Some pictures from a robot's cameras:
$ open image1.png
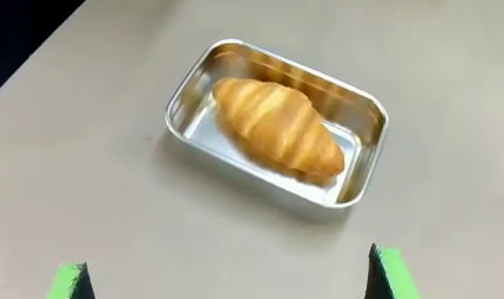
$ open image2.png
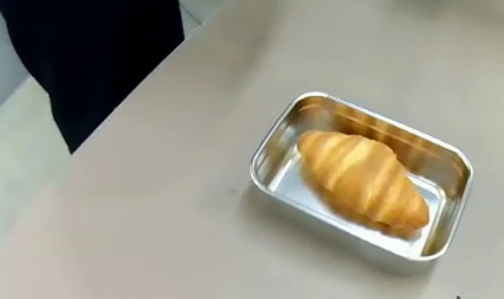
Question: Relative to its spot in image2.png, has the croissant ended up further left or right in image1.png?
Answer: left

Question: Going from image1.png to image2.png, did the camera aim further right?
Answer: no

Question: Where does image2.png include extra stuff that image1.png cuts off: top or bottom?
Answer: top

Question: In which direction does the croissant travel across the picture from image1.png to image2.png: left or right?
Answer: right

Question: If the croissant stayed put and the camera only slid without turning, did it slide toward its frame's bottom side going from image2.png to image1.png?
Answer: yes

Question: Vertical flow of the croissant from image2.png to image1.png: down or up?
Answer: up

